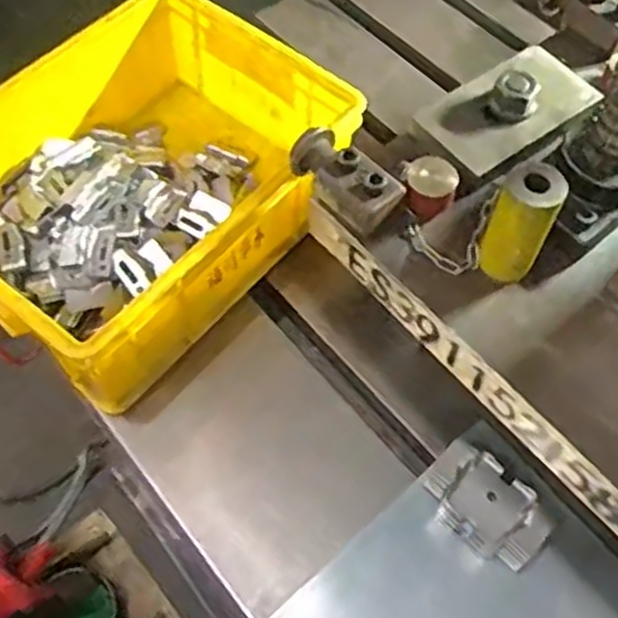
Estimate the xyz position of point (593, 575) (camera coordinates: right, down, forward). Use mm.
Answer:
(213, 199, 590)

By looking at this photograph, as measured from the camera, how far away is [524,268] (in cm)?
56.1

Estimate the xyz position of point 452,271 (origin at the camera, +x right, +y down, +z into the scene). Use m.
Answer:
(0.107, -0.028, 0.570)

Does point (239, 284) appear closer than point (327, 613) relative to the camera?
No

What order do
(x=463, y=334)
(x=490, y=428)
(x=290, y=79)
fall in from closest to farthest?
(x=463, y=334), (x=490, y=428), (x=290, y=79)

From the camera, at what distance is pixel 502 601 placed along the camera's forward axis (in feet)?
1.957

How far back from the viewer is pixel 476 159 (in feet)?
1.998

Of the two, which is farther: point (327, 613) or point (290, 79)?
point (290, 79)

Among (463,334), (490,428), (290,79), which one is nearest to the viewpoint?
(463,334)

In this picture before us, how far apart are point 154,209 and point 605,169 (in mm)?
384

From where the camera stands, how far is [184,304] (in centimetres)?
64.8

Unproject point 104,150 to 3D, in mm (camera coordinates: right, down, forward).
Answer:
(-192, -150, 704)

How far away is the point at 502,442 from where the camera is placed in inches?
25.01

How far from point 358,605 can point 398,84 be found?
548mm

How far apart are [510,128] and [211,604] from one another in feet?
1.950

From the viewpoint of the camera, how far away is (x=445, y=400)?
0.706 meters

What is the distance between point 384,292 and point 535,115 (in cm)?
20.2

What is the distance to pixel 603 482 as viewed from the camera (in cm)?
50.5

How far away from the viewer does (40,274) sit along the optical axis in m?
0.636

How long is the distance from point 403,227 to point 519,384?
0.147 metres

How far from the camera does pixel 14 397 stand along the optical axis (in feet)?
5.521

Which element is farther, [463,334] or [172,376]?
[172,376]

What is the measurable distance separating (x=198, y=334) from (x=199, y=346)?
11 millimetres
